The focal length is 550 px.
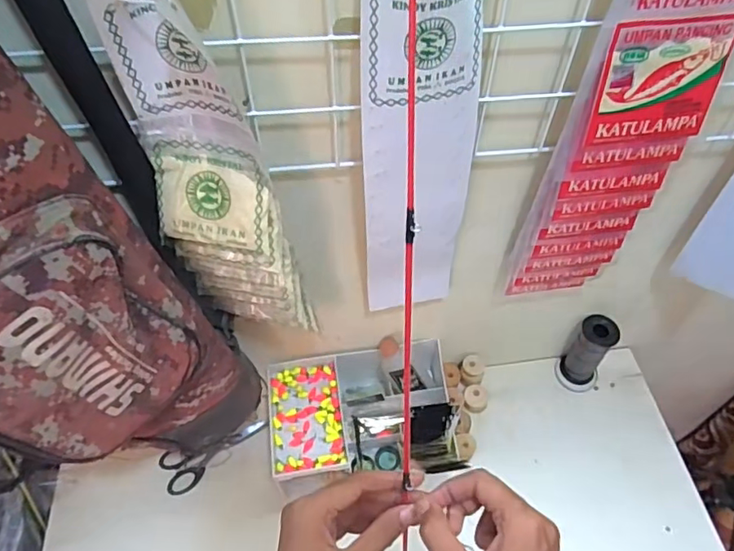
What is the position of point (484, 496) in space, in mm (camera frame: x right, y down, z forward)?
(80, 150, 381)

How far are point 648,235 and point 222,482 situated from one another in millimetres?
611

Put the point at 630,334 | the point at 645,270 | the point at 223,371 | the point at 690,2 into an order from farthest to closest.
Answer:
the point at 630,334
the point at 645,270
the point at 223,371
the point at 690,2

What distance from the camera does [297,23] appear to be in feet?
1.211

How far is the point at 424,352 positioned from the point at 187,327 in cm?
39.2

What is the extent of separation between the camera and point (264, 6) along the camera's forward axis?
0.360 m

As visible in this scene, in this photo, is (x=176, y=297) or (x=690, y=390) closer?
(x=176, y=297)

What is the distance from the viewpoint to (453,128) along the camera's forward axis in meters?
0.425

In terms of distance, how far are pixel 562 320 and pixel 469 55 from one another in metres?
0.467

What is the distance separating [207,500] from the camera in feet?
2.388

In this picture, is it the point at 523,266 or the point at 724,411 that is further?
the point at 724,411

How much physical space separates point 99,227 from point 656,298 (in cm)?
66.7

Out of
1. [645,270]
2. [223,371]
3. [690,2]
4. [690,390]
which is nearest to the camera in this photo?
[690,2]

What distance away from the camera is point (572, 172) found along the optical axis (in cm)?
46.3

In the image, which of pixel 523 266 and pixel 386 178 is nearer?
pixel 386 178

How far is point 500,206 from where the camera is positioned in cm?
55.4

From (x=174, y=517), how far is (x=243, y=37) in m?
0.601

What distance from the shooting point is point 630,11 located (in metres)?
0.362

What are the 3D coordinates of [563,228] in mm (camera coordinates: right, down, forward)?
(193, -46, 534)

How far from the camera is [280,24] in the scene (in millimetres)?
370

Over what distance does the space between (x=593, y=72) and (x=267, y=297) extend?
0.319 metres

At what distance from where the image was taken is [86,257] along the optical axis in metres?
0.364

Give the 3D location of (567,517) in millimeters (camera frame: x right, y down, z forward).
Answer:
(254, 307, 709)
